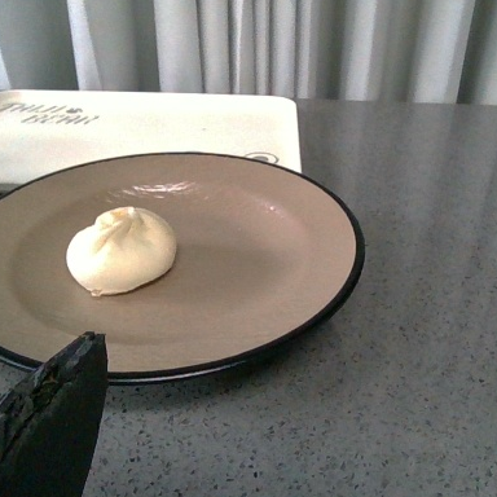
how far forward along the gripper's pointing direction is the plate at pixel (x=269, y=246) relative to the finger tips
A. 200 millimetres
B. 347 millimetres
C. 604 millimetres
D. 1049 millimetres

A.

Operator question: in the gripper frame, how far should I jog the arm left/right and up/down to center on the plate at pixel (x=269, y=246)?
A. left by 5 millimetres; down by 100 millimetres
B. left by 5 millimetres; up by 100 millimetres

A.

